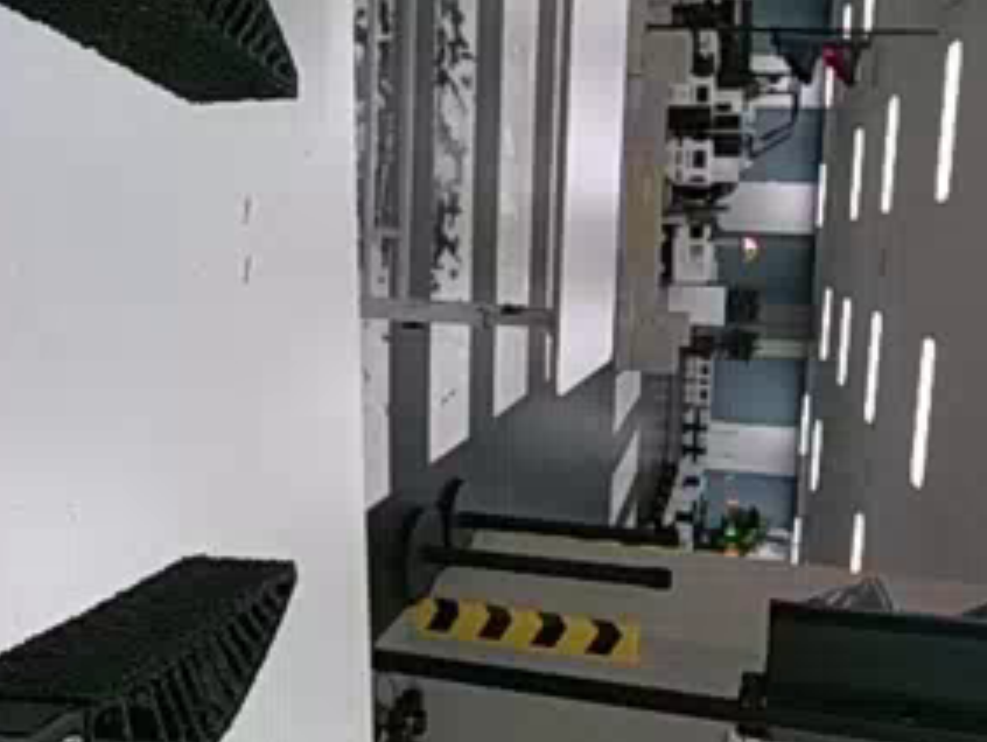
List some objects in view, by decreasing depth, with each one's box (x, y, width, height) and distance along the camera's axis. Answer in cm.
1. ceiling light: [910, 340, 28, 150], 642.2 cm
2. ceiling light: [934, 42, 28, 161], 609.0 cm
3. yellow black striped barrier: [413, 598, 227, 67], 260.9 cm

